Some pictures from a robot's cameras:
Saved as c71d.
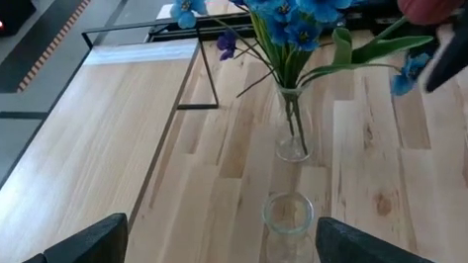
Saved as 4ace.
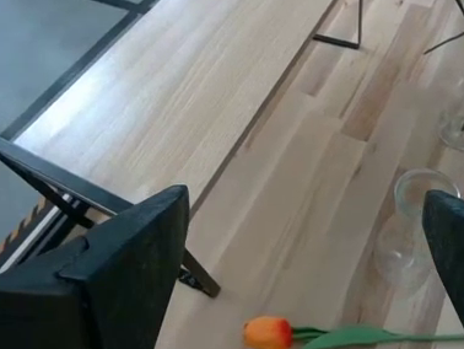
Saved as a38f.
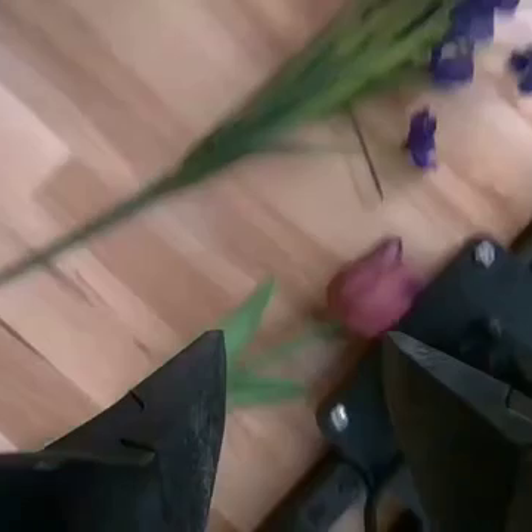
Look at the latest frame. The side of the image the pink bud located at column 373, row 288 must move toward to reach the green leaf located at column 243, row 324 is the left.
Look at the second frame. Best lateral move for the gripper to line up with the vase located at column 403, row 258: right.
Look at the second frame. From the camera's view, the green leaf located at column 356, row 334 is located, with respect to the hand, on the right.
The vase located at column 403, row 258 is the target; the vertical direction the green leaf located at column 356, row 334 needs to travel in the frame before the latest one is up.
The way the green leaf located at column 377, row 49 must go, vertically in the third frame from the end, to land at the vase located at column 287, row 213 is down.
